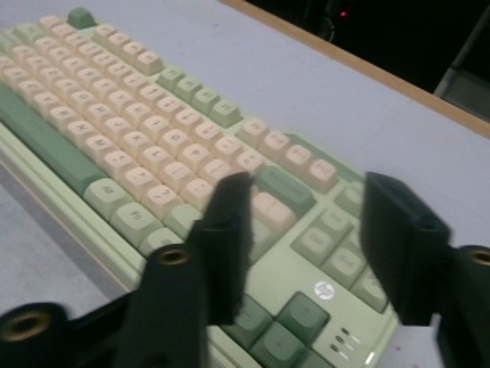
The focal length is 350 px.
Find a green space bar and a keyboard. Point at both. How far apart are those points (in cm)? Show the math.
Green space bar: pixel (77, 171), depth ≈ 18.9 cm
Keyboard: pixel (120, 139), depth ≈ 21.5 cm
Difference in the image plane ≈ 2.4 cm
Depth difference = 21.5 − 18.9 = 2.6 cm
Distance = √(difference in the image plane² + depth difference²) = √(2.4² + 2.6²) = 3.5 cm
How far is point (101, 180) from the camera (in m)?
0.187
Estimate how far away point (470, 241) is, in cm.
26.2
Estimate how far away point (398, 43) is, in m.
1.659
